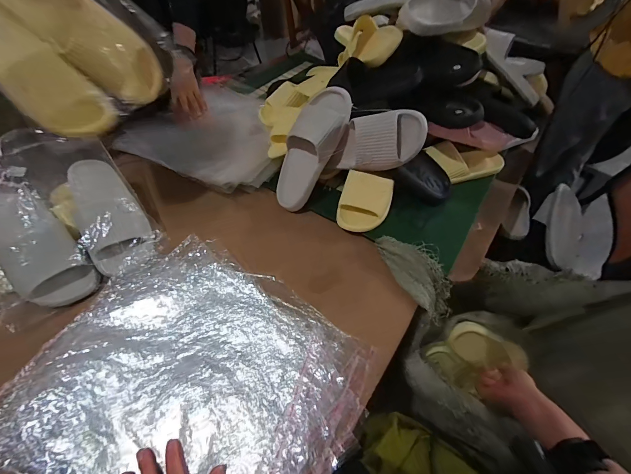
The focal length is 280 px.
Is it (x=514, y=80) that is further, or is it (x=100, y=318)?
(x=514, y=80)

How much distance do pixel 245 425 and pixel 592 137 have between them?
4.958ft

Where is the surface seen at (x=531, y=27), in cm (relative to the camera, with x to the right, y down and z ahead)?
(92.6, -90.1, 119.9)

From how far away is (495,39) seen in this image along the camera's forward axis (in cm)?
68.0

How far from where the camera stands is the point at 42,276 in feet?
1.567

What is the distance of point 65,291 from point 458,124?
826 millimetres

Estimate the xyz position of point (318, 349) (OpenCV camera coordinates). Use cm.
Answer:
(0.5, 18.0, 44.7)

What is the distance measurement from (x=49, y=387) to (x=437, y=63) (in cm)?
89.6

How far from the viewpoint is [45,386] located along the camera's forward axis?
417 millimetres

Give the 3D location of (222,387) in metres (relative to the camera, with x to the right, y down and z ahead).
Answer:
(-0.140, 0.226, 0.419)

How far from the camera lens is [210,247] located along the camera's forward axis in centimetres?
55.8

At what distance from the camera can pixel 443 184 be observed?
2.095 ft

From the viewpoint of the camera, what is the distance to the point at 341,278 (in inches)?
24.28

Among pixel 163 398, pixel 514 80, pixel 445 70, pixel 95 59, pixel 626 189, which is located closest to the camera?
pixel 163 398

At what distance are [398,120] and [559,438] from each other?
21.91 inches

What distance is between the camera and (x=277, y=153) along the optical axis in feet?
2.290

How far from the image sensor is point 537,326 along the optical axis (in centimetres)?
84.7

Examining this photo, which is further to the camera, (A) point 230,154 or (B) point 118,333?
(A) point 230,154

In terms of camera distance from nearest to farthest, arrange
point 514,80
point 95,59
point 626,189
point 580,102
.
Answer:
point 95,59 < point 514,80 < point 626,189 < point 580,102

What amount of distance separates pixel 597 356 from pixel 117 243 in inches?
47.34

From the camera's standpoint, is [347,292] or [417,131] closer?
[417,131]

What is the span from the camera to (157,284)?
513 mm

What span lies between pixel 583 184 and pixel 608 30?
1518 mm
